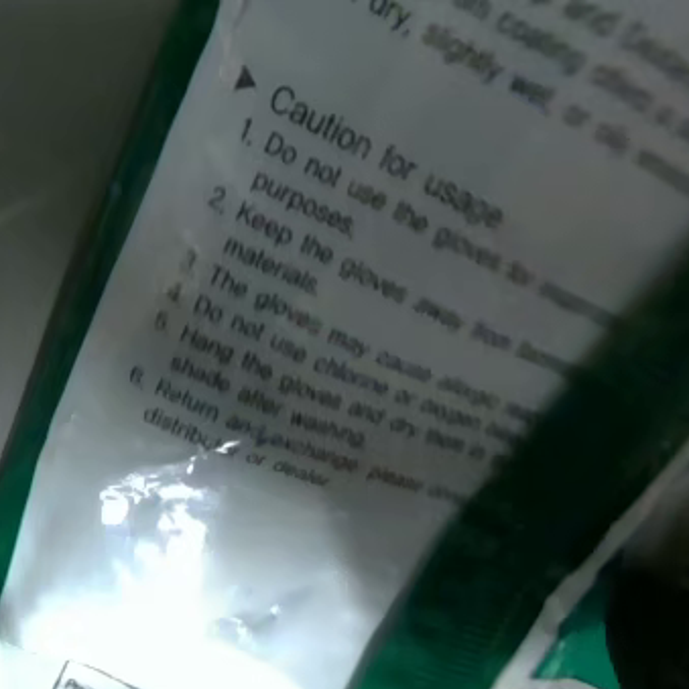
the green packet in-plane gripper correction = Right 0.2 in / up 1.1 in.
